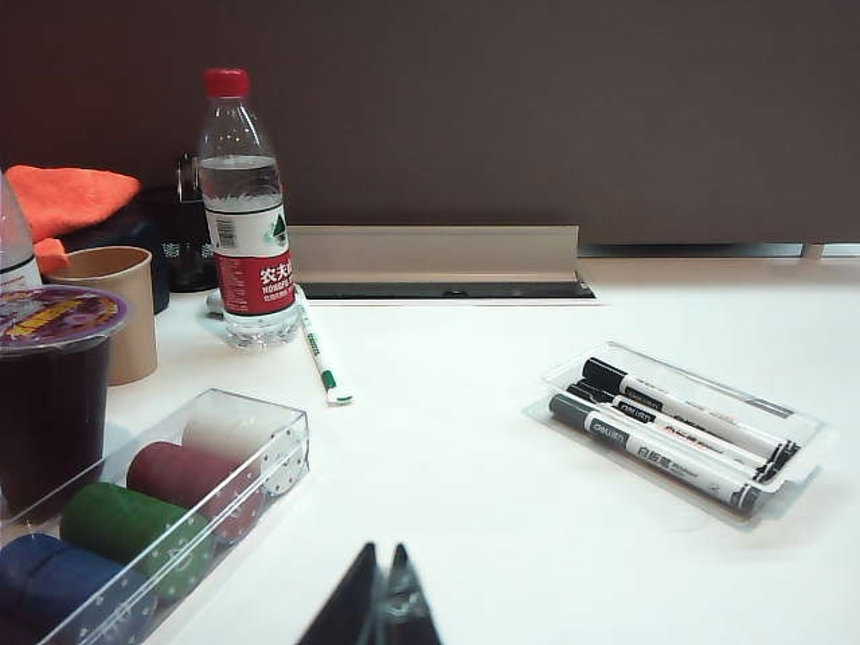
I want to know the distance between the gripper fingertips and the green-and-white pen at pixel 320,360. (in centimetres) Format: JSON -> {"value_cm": 42.2}
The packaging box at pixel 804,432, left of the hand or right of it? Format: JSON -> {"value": "right"}
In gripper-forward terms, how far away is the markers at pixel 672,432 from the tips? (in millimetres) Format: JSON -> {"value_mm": 250}
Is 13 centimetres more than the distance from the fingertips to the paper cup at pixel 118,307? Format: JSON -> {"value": false}
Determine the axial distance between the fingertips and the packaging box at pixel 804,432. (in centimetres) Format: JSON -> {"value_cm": 23.8}
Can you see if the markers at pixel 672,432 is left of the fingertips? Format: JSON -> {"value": false}
